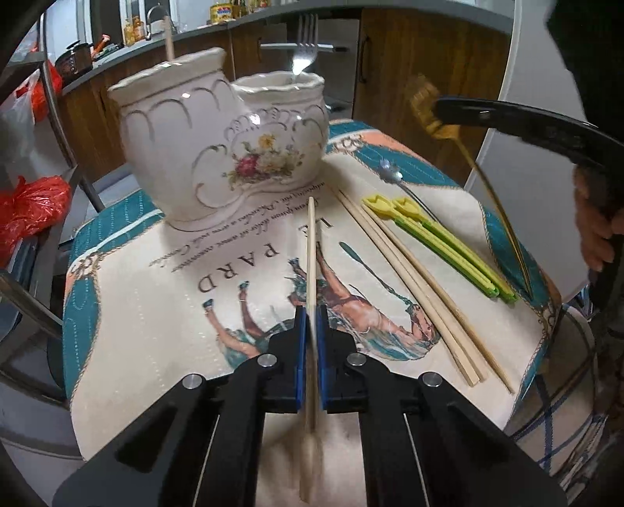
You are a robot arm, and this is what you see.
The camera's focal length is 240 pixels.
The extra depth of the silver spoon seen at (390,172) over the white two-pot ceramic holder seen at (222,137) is ten centimetres.
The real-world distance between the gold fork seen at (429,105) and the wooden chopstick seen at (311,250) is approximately thirteen centimetres.
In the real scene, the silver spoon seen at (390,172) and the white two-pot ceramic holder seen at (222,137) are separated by eighteen centimetres, point to point.
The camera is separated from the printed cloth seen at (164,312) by fourteen centimetres.
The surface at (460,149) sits forty-two centimetres from the camera.
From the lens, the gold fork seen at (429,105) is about thirteen centimetres away.
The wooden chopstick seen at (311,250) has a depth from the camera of sixteen centimetres.
